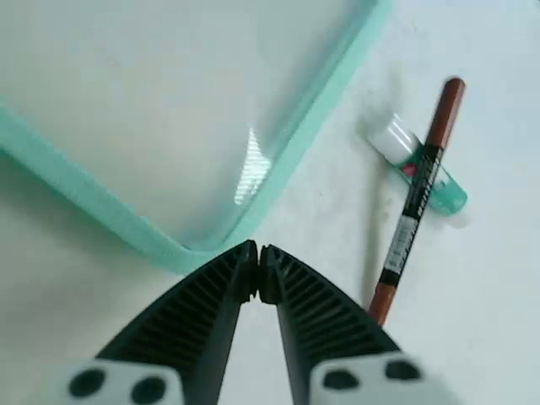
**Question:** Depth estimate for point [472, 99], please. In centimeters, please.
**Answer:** The depth is 28.0 centimeters.

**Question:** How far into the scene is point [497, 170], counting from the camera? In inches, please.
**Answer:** About 11.3 inches.

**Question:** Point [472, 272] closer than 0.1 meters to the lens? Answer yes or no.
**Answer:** no

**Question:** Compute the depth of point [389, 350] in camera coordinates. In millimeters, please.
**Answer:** Looks like 85 millimeters.

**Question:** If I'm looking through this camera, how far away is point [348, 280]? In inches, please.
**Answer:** The depth is 8.1 inches.

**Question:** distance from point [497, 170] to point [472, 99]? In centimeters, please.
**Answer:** Just about 5.6 centimeters.

